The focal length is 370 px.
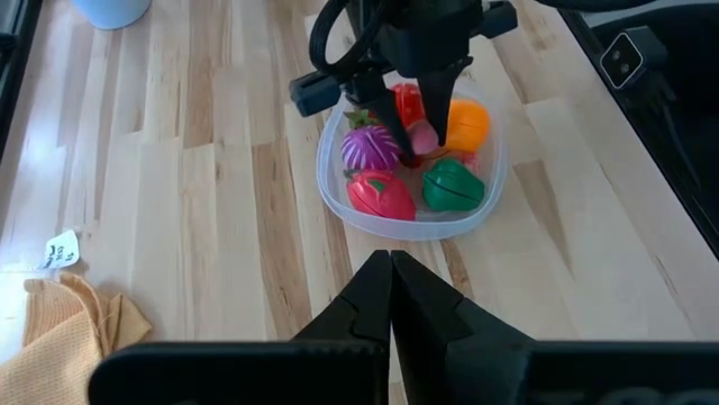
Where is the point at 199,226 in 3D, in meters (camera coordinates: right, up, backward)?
(-0.172, -0.022, -0.382)

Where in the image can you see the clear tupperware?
[336, 197]

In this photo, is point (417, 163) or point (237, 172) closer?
point (417, 163)

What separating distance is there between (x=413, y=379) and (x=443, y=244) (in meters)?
0.28

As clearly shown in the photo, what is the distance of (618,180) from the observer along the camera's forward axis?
0.35 metres

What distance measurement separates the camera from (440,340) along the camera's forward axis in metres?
0.06

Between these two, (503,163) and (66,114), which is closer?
(503,163)

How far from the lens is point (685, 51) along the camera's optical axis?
358 mm

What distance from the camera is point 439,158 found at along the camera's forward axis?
0.37 metres

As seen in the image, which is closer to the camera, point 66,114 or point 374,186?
point 374,186

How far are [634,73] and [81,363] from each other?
0.60 metres

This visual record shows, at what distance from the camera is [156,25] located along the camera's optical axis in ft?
1.71

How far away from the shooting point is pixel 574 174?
360 mm

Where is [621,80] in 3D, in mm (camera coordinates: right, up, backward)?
(271, 130, -376)

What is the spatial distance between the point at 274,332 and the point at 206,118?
0.27 m

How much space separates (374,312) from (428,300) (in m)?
0.01

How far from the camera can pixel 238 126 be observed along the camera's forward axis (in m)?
0.43

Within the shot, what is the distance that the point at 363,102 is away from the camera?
0.27 meters
